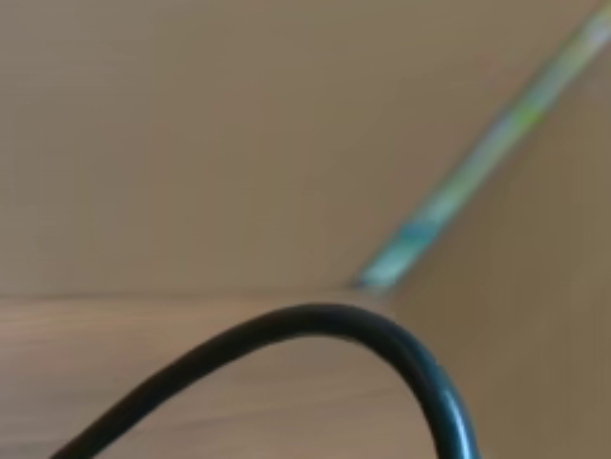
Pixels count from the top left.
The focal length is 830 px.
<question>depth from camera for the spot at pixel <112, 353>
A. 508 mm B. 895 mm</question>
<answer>B.</answer>
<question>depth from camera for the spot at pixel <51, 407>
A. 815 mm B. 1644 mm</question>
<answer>A.</answer>
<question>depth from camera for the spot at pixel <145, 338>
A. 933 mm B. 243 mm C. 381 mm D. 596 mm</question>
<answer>A.</answer>
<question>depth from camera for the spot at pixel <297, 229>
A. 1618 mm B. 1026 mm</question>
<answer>B.</answer>
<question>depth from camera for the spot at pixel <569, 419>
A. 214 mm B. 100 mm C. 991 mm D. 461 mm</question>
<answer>C.</answer>
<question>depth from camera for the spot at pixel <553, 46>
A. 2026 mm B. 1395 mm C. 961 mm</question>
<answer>C.</answer>
